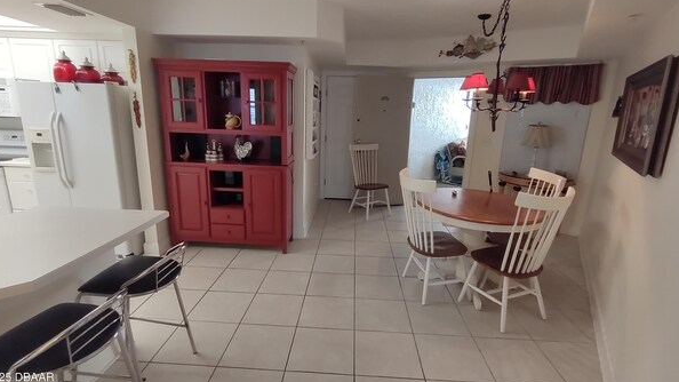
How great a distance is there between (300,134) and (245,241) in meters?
1.26

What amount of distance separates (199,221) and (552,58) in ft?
13.4

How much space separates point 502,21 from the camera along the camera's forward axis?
3.22 metres

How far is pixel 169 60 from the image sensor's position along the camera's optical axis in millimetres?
2930

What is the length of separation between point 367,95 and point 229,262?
3.11 m

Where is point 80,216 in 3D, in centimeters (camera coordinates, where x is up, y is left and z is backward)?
(-14, 138, -175)

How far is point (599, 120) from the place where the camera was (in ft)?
12.1

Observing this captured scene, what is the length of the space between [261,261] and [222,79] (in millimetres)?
1848

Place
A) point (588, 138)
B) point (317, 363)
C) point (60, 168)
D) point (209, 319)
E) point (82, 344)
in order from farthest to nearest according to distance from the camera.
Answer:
point (588, 138) → point (60, 168) → point (209, 319) → point (317, 363) → point (82, 344)

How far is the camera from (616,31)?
2.46 metres

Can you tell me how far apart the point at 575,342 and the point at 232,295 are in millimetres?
2457

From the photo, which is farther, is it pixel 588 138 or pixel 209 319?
pixel 588 138

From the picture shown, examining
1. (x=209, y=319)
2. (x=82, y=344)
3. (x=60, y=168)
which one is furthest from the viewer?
(x=60, y=168)

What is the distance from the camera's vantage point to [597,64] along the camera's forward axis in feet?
11.6

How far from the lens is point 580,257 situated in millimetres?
3418

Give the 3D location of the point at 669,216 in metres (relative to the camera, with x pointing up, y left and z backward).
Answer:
(-0.12, -1.53, -1.50)

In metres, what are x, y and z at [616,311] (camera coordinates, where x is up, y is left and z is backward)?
(-0.74, -1.70, -1.99)

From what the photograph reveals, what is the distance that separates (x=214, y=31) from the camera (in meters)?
2.89

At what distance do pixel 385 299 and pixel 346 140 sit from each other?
9.87 feet

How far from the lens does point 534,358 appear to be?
6.57 ft

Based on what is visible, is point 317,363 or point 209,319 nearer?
point 317,363

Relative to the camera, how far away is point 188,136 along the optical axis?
11.2 ft

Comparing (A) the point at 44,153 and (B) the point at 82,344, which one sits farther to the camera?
(A) the point at 44,153
